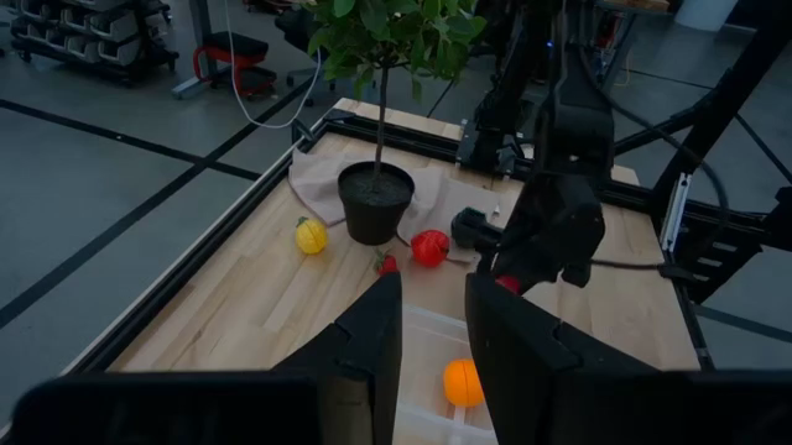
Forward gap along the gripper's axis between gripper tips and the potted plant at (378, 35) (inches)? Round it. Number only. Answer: 13
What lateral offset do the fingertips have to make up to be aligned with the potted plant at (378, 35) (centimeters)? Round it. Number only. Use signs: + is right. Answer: -3
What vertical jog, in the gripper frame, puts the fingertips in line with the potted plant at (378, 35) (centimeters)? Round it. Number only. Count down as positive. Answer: -10
